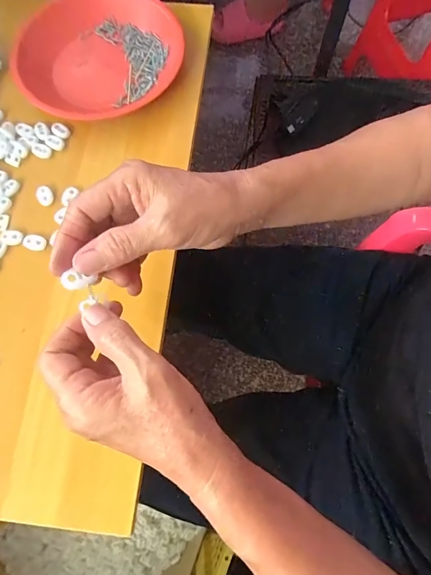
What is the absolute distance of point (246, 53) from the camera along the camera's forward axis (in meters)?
1.108

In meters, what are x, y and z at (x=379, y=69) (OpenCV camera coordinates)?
(0.516, -0.681, 1.062)

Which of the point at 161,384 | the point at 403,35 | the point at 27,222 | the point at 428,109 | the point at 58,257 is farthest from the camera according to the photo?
the point at 403,35

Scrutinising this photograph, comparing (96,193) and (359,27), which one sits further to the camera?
(359,27)

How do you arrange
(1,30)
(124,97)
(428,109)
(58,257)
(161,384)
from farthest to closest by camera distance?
(1,30)
(124,97)
(428,109)
(58,257)
(161,384)

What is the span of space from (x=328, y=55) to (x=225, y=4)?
373mm

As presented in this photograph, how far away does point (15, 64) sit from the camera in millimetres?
398

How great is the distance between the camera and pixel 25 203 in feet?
1.214

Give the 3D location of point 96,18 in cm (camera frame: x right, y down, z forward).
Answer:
(-15.0, -33.8, 43.5)

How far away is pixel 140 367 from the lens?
20.0cm

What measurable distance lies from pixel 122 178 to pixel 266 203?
102 mm

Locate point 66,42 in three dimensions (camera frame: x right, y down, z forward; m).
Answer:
(-0.186, -0.305, 0.431)

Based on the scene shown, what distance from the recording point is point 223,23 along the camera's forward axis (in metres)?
1.049

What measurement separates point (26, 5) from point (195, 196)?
45.9 centimetres

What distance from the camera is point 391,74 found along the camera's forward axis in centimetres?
106.8

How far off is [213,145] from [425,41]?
2.687 ft

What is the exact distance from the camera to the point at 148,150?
428 millimetres

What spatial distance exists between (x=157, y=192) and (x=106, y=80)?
0.944ft

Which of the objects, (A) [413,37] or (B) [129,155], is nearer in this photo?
(B) [129,155]

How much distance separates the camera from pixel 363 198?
1.044ft

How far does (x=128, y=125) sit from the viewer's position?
1.395ft

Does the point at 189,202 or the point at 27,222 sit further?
the point at 27,222

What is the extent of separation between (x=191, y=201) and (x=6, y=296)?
0.234 meters
